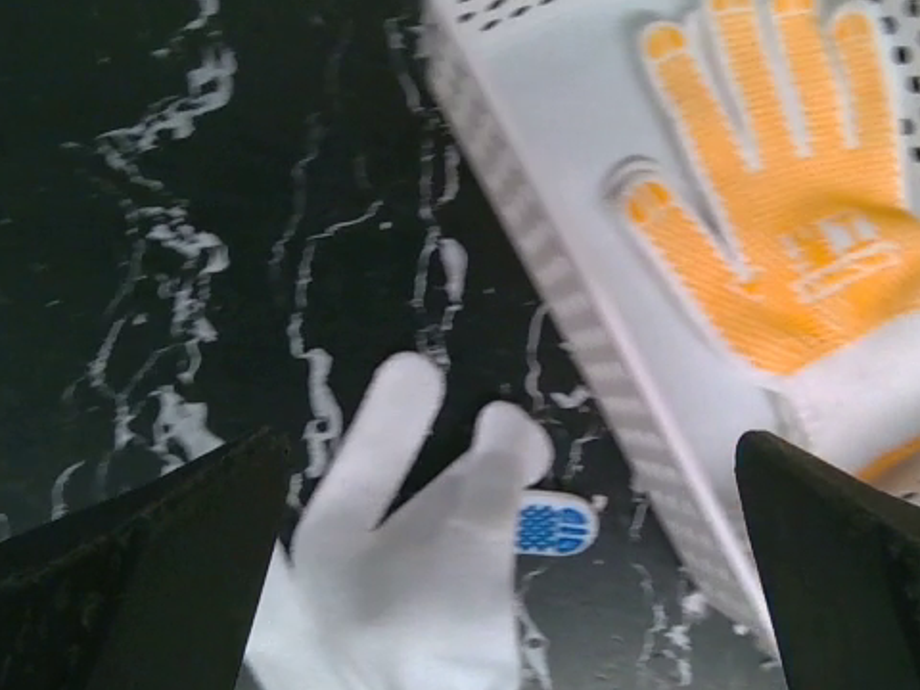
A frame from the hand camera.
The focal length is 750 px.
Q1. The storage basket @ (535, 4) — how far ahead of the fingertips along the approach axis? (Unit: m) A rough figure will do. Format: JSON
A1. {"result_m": 0.24}

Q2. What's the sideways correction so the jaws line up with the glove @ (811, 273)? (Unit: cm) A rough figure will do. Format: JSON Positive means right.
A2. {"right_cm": 13}

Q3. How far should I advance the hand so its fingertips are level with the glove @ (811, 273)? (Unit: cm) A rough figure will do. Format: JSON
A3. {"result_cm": 16}

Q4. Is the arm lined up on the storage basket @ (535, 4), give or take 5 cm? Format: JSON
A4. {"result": true}

